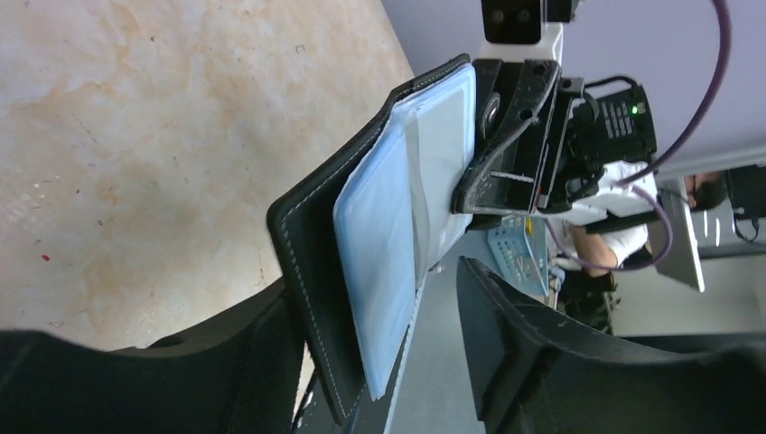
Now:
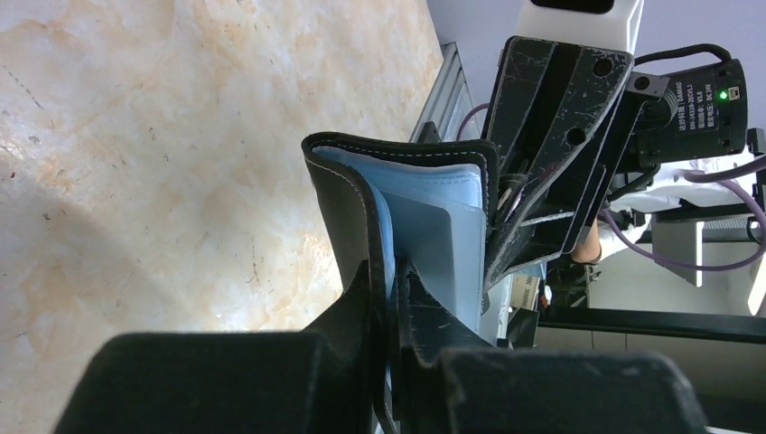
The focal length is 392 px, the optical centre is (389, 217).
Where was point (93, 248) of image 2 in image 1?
[133, 248]
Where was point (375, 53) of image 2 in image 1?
[358, 96]
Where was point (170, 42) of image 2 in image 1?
[187, 93]
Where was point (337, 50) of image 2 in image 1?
[323, 94]
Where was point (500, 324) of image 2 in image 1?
hidden
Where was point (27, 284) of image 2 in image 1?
[87, 273]
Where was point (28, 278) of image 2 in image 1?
[87, 268]
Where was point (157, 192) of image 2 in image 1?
[180, 207]
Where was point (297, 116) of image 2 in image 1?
[291, 147]
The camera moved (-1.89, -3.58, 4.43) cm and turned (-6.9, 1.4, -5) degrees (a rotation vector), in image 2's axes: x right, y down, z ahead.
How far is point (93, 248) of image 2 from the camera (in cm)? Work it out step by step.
Match in image 1: (133, 248)
Lens distortion: small
Without the rotation = (133, 248) rotated by (6.9, -1.4, 5) degrees = (119, 178)
Parallax in y = 178 − 248 = -70 px
Pixels from centre = 178 − 217 = -39 px
Depth = (focal length × move down − pixels from centre × move ahead) ÷ parallax = (392 × (-3.58) − (-39) × 4.43) ÷ (-70) = (-1403.36 − (-172.77)) ÷ (-70) = -1230.59 ÷ (-70) = 17.6 cm
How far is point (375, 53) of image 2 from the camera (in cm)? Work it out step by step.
Match in image 1: (358, 96)
Lens distortion: small
Without the rotation = (358, 96) rotated by (6.9, -1.4, 5) degrees = (360, 39)
Parallax in x = 360 − 375 = -15 px
Pixels from centre = 360 − 389 = -29 px
Depth = (focal length × move right − pixels from centre × move ahead) ÷ parallax = (392 × (-1.89) − (-29) × 4.43) ÷ (-15) = (-740.88 − (-128.47)) ÷ (-15) = -612.41 ÷ (-15) = 40.8 cm
